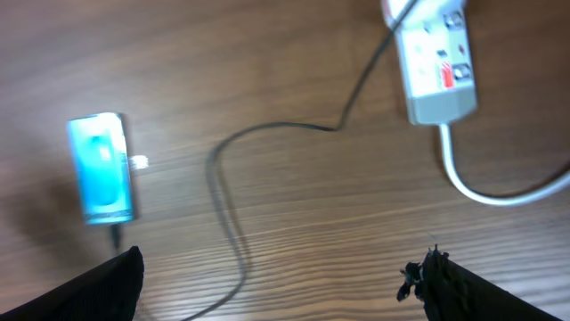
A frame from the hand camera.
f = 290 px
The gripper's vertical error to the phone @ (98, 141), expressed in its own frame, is 6.4 cm down.
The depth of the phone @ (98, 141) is 37.8 cm.
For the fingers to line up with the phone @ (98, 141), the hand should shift 24.4 cm left.
